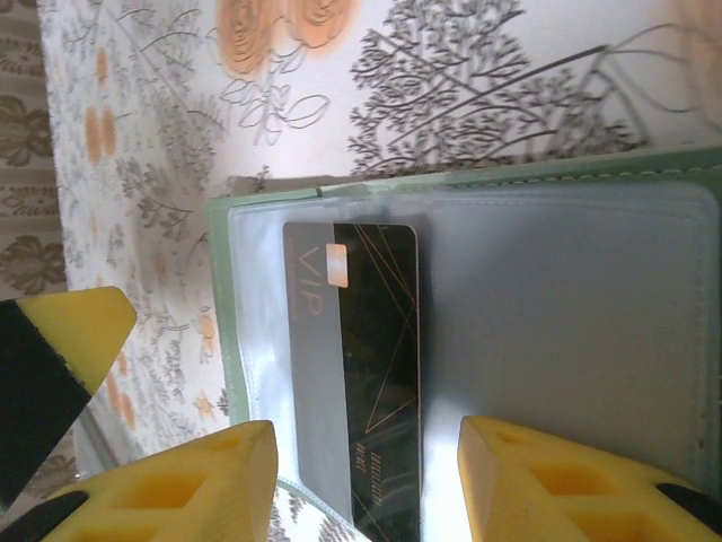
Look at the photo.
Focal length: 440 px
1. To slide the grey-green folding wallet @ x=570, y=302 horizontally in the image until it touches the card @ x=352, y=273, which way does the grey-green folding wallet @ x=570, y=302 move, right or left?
Left.
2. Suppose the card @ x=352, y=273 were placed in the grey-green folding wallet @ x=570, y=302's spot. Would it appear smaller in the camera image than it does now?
No.
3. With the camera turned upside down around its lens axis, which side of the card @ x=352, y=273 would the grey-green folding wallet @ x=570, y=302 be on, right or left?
Left.
